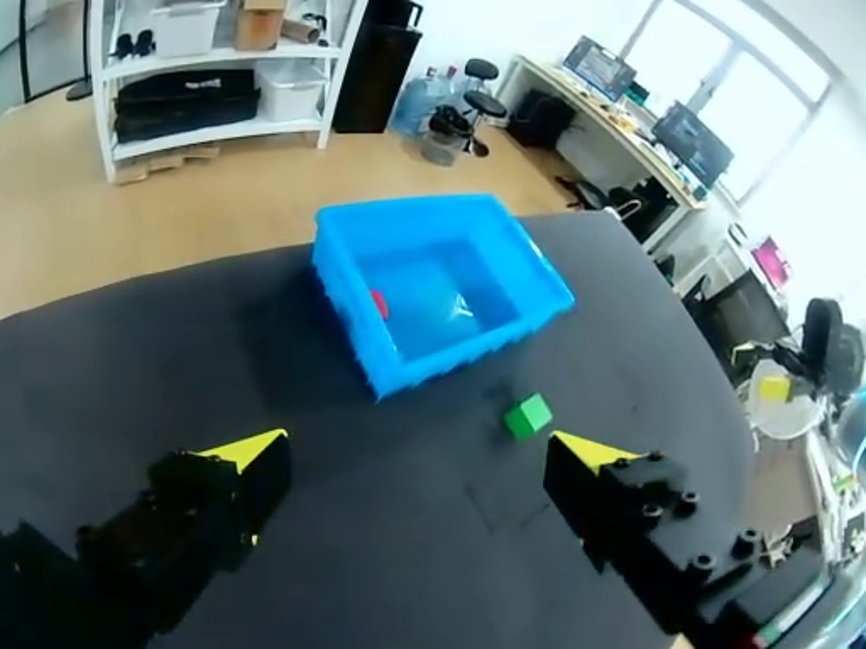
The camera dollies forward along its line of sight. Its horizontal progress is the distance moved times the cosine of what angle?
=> ~50°
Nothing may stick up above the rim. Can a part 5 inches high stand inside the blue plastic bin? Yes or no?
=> No
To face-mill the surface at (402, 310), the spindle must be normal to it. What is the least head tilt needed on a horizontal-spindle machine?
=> ~86°
